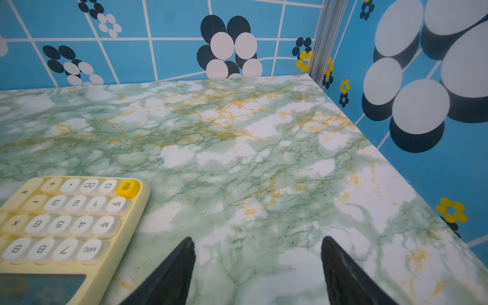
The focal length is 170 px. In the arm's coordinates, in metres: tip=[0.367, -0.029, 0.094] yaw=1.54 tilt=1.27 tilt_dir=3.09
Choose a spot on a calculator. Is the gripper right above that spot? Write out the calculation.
Calculator: at (70, 218)
Spot straight below the gripper: (246, 280)
Gap right in the picture: about -0.159 m
Gap up in the picture: about 0.037 m
Picture right, in the arm's axes = (cos(yaw), sin(yaw)) = (cos(1.54), sin(1.54)) = (0.031, 1.000)
Picture up, in the arm's axes = (-sin(yaw), cos(yaw)) = (-1.000, 0.031)
Move = gap right * picture right + gap up * picture up = -0.159 * (0.031, 1.000) + 0.037 * (-1.000, 0.031) = (-0.042, -0.158) m
Goal = tip + move = (0.367, -0.029) + (-0.042, -0.158) = (0.325, -0.187) m
Distance to move = sqrt((-0.042)^2 + (-0.158)^2) = 0.163 m
Lined up (within 0.02 m)? 0.163 >= 0.02, so no
